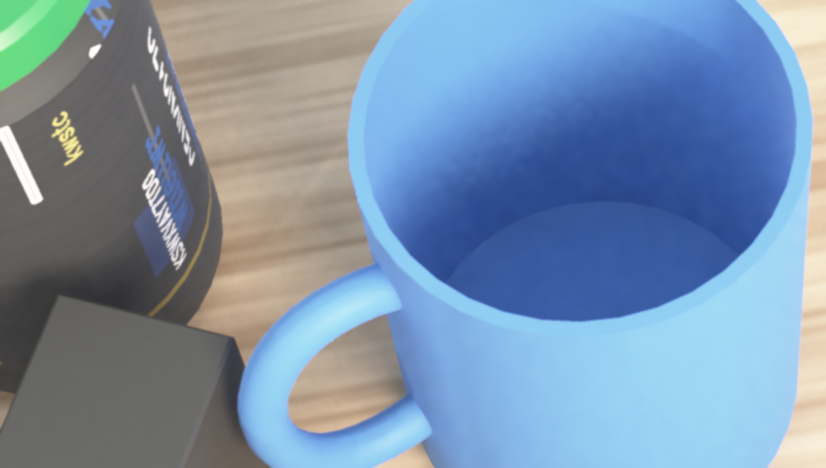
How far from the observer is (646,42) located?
0.539 meters

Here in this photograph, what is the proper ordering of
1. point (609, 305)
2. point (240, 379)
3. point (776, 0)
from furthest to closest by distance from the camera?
point (776, 0) > point (609, 305) > point (240, 379)

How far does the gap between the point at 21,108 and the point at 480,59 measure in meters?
0.099

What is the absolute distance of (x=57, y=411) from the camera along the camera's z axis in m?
0.516

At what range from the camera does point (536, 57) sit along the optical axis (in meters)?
0.546

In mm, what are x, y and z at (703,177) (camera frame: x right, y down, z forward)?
(64, -12, 576)

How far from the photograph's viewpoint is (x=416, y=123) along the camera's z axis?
0.536 m

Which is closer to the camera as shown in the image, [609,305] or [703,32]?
[703,32]

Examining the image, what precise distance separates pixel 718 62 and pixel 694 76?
1.2cm

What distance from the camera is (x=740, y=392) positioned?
52.0 centimetres

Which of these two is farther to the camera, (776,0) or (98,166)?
(776,0)

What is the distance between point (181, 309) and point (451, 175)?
72mm

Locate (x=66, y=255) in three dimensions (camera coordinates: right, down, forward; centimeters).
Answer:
(-7.2, 0.5, 54.2)

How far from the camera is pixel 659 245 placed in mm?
596

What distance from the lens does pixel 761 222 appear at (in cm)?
56.5

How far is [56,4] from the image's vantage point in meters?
0.486

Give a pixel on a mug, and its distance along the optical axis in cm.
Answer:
[567,223], 60.1 cm

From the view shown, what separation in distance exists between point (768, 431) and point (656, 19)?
0.093m
